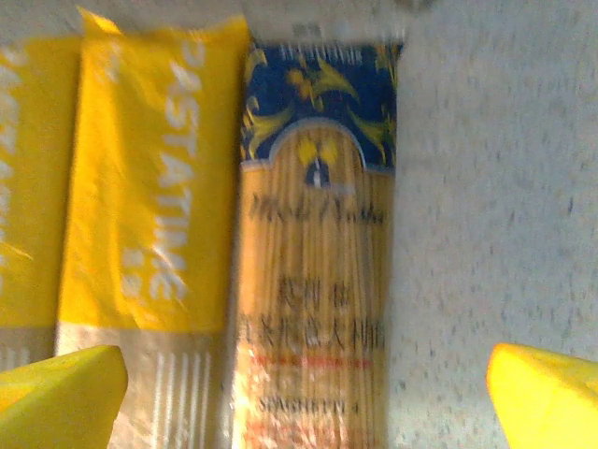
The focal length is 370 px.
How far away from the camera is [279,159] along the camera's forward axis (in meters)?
0.174

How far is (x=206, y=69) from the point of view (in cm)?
18.2

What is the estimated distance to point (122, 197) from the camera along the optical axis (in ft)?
0.577

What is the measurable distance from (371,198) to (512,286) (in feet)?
0.302

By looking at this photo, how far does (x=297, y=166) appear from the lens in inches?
6.84

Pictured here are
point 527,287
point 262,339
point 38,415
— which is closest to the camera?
point 38,415

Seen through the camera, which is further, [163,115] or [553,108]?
[553,108]

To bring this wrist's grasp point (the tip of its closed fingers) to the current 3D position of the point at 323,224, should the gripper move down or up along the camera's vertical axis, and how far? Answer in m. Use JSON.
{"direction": "up", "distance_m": 0.036}

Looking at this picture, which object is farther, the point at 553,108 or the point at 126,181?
the point at 553,108

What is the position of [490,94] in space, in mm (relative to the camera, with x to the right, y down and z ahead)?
(105, -74, 201)

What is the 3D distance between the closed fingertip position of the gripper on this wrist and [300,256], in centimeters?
8.2

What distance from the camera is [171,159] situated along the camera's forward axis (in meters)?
0.177

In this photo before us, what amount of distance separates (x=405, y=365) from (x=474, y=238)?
0.077m

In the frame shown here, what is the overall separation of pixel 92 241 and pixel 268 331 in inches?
3.80

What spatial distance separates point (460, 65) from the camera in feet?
0.663

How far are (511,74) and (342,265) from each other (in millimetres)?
145

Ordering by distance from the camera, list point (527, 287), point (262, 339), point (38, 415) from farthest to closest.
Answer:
1. point (527, 287)
2. point (262, 339)
3. point (38, 415)

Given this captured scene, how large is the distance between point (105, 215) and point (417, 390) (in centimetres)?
18.1

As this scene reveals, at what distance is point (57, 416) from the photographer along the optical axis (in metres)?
0.069

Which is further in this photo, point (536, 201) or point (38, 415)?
point (536, 201)

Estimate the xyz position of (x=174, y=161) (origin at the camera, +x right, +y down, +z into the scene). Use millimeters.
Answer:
(-61, -33, 178)

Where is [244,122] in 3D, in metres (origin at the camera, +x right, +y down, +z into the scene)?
(-0.028, -0.054, 0.186)

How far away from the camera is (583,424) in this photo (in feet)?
0.211

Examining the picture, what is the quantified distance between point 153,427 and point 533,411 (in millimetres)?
167

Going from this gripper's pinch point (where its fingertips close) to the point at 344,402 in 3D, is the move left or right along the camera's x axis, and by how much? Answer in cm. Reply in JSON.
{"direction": "right", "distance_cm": 1.9}

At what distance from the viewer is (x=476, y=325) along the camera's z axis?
0.631 ft

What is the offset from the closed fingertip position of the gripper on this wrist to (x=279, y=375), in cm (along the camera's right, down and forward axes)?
(-1.1, 3.3, 7.6)
